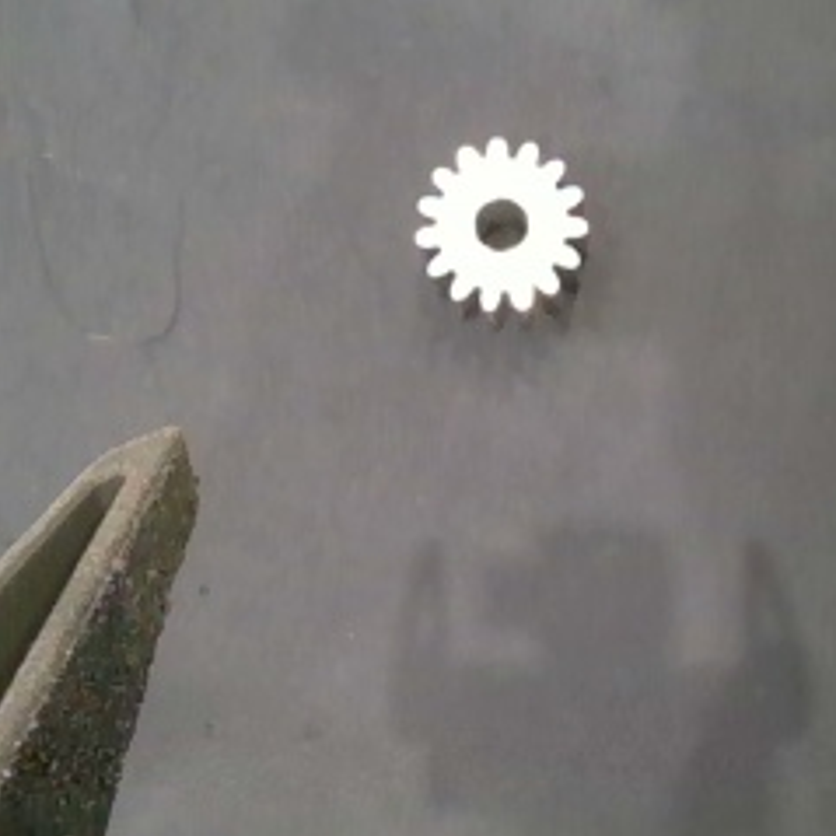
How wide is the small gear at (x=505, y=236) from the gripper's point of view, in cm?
Around 4.5cm across.
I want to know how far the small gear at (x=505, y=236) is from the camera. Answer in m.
Maybe 0.351m.
